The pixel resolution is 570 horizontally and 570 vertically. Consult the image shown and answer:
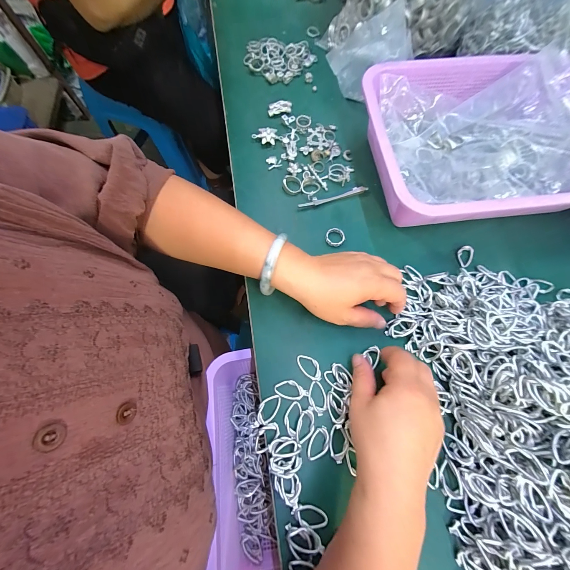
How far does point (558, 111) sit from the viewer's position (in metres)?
0.288

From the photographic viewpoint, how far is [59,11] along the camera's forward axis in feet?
1.607

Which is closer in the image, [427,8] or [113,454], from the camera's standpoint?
[113,454]

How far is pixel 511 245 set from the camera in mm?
332

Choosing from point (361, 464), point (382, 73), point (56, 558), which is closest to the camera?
point (56, 558)

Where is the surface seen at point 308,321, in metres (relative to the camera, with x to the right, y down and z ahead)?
(0.028, 0.043, 0.291)

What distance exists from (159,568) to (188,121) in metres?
0.897

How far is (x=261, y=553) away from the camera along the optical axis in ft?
0.971

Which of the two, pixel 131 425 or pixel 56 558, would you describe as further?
pixel 131 425

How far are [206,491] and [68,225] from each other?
8.59 inches

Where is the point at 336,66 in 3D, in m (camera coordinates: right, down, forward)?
(0.077, -0.328, 0.372)

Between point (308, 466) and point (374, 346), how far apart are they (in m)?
0.140

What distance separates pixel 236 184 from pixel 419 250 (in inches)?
10.46

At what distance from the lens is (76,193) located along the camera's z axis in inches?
7.49

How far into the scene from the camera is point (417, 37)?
1.215 ft

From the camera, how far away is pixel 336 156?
36.5 centimetres

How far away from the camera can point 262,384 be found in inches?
10.66

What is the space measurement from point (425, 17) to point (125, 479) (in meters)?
0.604

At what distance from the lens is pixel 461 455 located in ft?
0.809

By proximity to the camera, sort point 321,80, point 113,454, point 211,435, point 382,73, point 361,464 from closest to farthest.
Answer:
point 113,454, point 361,464, point 211,435, point 382,73, point 321,80

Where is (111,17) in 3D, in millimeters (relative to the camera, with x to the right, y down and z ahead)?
(-318, -490, 453)

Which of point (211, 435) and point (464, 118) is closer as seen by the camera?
point (211, 435)

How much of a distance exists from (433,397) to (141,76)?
2.954 ft
